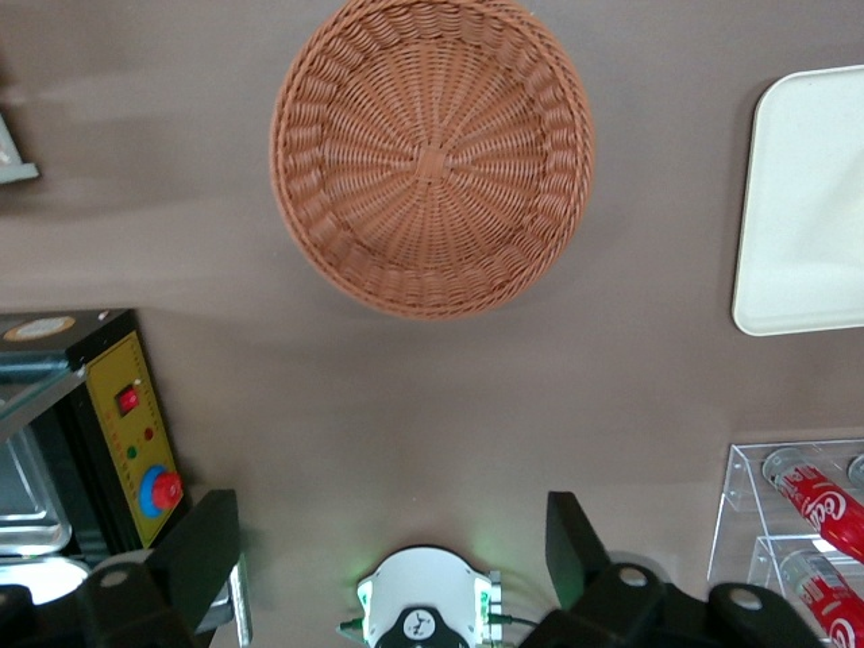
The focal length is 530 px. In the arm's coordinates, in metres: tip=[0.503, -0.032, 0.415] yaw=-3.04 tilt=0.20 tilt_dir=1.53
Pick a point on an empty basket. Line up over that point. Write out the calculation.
Empty basket: at (432, 157)
Spot straight below the gripper: (431, 243)
Error right in the picture ≈ 0.002 m
Error up in the picture ≈ 0.085 m
Picture right, in the arm's axes = (cos(yaw), sin(yaw)) = (cos(-3.04), sin(-3.04)) = (-0.995, -0.101)
Picture up, in the arm's axes = (-sin(yaw), cos(yaw)) = (0.101, -0.995)
Move = error right × picture right + error up × picture up = 0.002 × (-0.995, -0.101) + 0.085 × (0.101, -0.995) = (0.007, -0.085) m
Target = tip + move = (0.503, -0.032) + (0.007, -0.085) = (0.510, -0.117) m
Length of the move = √(0.007² + (-0.085)²) = 0.085 m
Lined up before the move (within 0.02 m)? 0.085 ≥ 0.02, so no
